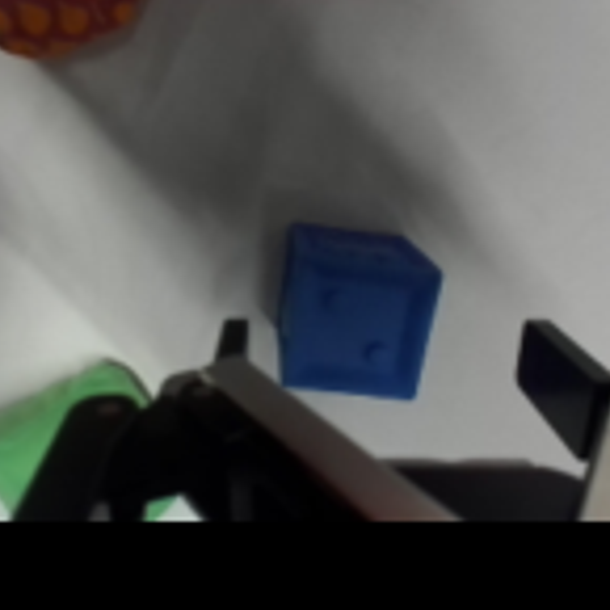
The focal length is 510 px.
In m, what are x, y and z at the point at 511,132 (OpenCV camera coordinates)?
(0.090, -0.076, 0.221)

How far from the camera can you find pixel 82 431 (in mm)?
95

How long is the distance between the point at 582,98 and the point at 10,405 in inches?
11.88

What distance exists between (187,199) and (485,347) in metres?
0.16

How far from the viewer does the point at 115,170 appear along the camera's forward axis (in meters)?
0.21

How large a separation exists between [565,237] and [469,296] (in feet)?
0.17

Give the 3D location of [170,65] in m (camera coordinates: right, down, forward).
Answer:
(-0.055, -0.099, 0.200)

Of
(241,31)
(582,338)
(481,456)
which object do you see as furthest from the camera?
(481,456)

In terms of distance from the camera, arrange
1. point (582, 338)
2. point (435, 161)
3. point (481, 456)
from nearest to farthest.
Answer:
point (435, 161), point (582, 338), point (481, 456)

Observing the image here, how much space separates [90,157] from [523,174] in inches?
7.52

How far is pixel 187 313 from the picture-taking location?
0.24m

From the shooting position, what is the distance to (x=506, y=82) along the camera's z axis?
0.697ft

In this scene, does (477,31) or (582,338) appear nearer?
(477,31)

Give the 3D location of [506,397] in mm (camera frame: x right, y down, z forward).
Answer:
(104, 47, 272)

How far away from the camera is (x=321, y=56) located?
0.666 feet

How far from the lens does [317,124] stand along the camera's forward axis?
21.3 centimetres

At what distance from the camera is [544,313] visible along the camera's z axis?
10.05 inches

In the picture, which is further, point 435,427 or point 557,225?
point 435,427

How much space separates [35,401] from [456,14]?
0.26 meters

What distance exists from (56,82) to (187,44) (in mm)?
56

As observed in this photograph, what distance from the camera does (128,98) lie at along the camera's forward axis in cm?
20.3

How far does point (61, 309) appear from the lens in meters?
0.24
